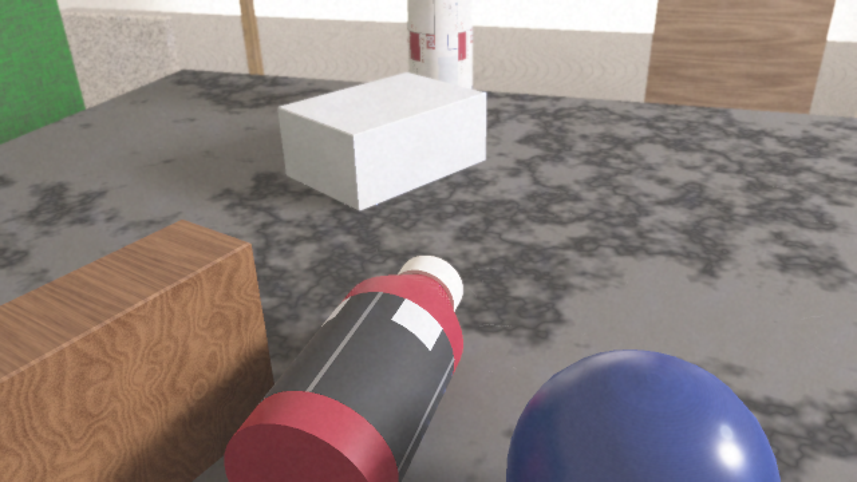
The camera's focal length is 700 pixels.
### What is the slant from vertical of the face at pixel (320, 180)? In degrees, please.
About 0°

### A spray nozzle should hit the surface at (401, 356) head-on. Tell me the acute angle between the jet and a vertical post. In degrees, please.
About 38°

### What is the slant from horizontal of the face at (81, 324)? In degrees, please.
About 1°

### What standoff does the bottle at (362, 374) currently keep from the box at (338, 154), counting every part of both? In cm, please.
About 13.0 centimeters

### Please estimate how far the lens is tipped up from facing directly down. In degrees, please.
About 62°

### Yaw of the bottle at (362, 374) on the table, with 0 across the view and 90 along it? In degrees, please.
About 71°

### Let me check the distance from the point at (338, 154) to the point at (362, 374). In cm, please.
About 23.9 centimeters

